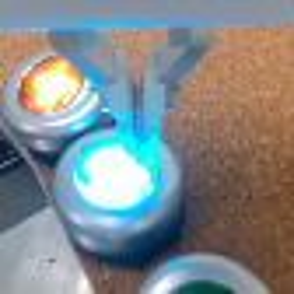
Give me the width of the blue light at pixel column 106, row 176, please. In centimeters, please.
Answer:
Around 3.6 cm across.
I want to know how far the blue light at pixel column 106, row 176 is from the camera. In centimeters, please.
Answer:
Roughly 16.7 cm from the viewpoint.
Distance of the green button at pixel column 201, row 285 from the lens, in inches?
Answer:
Somewhere near 5.9 in.
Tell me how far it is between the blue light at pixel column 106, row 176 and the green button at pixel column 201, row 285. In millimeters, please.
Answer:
Roughly 61 mm in a straight line.
